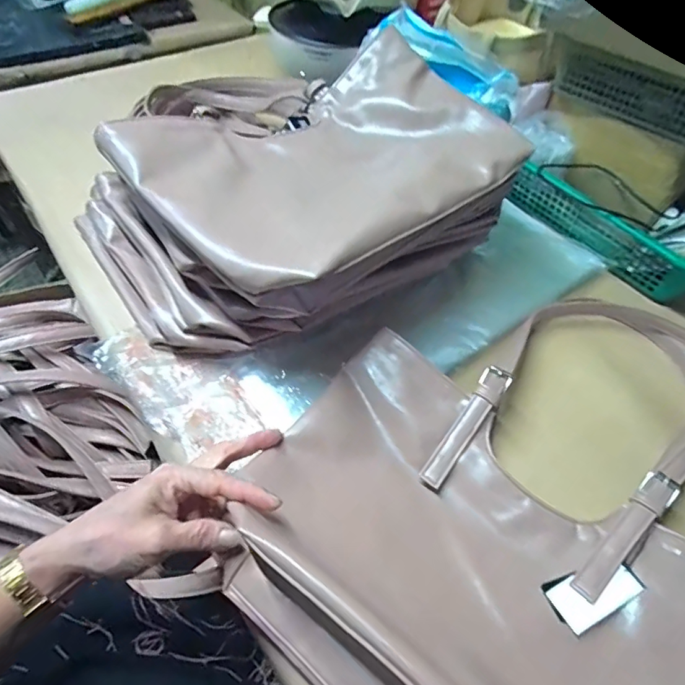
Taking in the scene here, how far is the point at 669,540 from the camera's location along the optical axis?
1.266ft

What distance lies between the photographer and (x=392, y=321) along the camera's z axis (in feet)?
1.796

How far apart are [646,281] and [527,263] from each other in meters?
0.143

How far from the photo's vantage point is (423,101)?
567 mm

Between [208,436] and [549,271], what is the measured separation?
0.464 metres

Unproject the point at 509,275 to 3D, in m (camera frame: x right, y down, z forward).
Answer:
(0.214, -0.085, 0.613)

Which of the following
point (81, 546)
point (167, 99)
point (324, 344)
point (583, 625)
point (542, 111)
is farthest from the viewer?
point (167, 99)

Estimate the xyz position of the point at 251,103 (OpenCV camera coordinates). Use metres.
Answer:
(-0.150, -0.392, 0.786)

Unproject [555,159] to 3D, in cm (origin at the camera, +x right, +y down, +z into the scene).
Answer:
(28.6, -24.5, 64.1)

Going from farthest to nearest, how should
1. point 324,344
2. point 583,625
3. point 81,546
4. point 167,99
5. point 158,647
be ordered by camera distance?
point 167,99 > point 324,344 > point 158,647 > point 583,625 > point 81,546

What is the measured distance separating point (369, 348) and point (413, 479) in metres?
0.129

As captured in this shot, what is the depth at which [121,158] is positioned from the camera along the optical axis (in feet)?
1.428

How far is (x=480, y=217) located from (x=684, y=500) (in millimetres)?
337

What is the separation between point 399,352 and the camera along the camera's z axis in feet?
1.541

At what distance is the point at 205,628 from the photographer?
0.411 metres

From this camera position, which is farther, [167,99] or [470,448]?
[167,99]

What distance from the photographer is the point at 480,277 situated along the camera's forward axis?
609mm

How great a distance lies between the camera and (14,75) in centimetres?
97.9

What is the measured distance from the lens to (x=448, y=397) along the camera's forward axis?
0.448 m

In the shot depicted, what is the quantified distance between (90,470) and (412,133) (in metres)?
0.535

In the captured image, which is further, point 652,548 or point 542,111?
point 542,111

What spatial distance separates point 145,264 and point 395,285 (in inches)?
10.62

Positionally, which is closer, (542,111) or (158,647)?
(158,647)
